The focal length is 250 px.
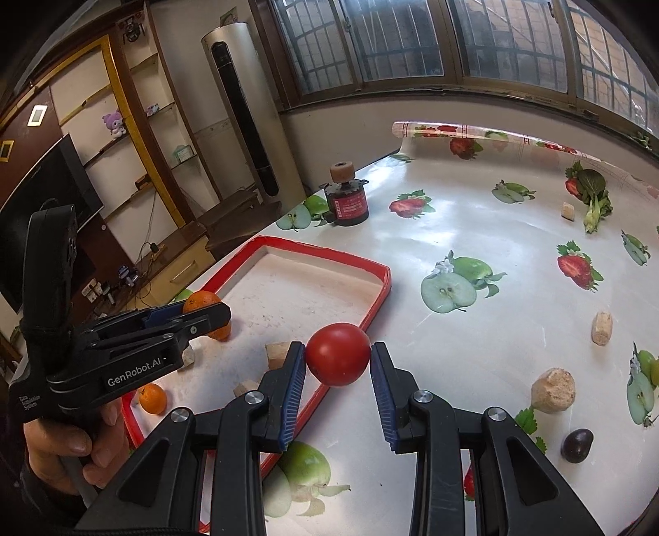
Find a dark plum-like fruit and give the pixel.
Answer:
(578, 444)

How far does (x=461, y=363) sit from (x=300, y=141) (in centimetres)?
208.8

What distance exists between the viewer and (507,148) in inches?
14.67

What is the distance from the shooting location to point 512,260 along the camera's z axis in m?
0.245

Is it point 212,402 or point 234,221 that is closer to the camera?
point 212,402

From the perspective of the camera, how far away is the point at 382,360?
0.323ft

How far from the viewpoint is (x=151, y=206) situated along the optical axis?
1516 millimetres

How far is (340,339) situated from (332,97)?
190.6 cm

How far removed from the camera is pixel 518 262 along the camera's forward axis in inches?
9.48

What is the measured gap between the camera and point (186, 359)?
0.230 m

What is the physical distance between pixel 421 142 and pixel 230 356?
0.558m

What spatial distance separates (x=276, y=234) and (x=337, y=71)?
5.885 feet

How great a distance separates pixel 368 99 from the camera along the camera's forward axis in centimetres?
121.5

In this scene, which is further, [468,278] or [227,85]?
[227,85]

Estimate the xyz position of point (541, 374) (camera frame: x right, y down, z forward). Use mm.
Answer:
(174, 76, 152)

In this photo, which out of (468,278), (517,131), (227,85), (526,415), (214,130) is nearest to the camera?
(526,415)

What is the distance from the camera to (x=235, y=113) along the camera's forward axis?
1.397 m

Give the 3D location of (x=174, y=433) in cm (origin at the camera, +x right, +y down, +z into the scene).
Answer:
(-4.6, 4.2, 5.2)
